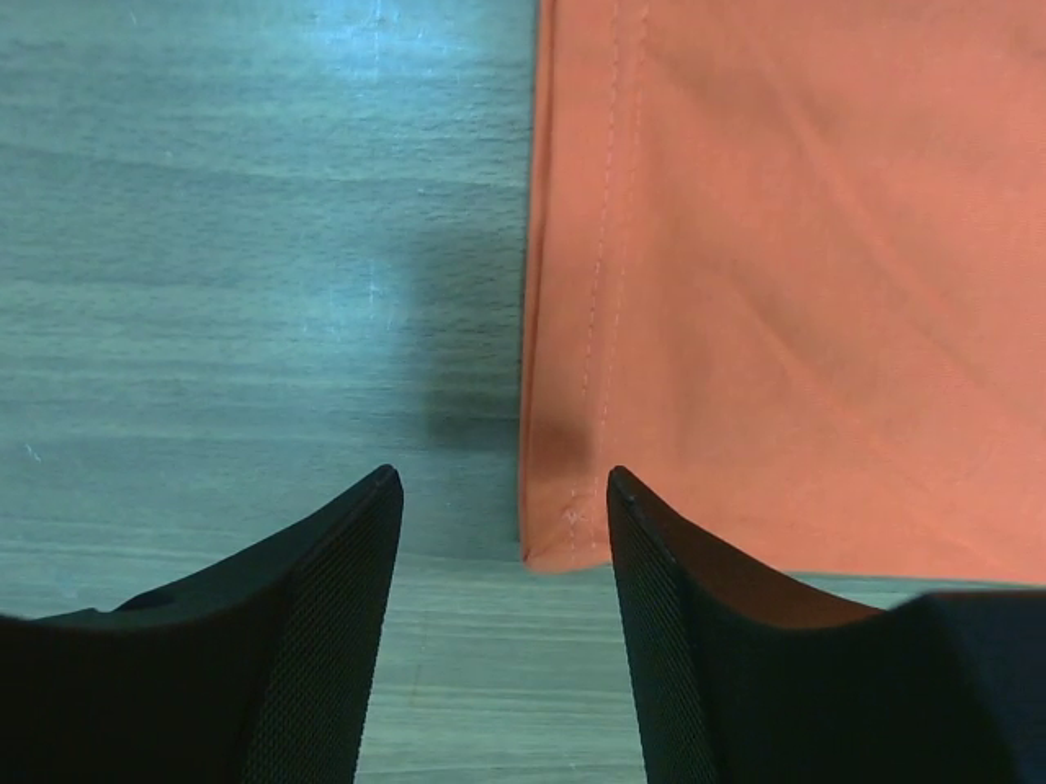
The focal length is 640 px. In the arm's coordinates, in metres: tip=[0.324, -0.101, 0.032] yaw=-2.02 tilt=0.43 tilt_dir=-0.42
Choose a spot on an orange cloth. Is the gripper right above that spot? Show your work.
Orange cloth: pixel (786, 281)
Going straight down, the gripper lands at: (503, 439)
Error right in the image ~ 0.065 m
Error up in the image ~ 0.042 m
Image right, in the arm's axes = (cos(yaw), sin(yaw)) = (cos(-2.02), sin(-2.02)) = (-0.434, -0.901)
Image up, in the arm's axes = (-sin(yaw), cos(yaw)) = (0.901, -0.434)
Move = error right * image right + error up * image up = 0.065 * (-0.434, -0.901) + 0.042 * (0.901, -0.434) = (0.010, -0.077) m
New position = tip + move = (0.324, -0.101) + (0.010, -0.077) = (0.334, -0.178) m
Distance to move = sqrt(0.010**2 + (-0.077)**2) = 0.078 m
Lined up (within 0.02 m)? 0.078 >= 0.02, so no
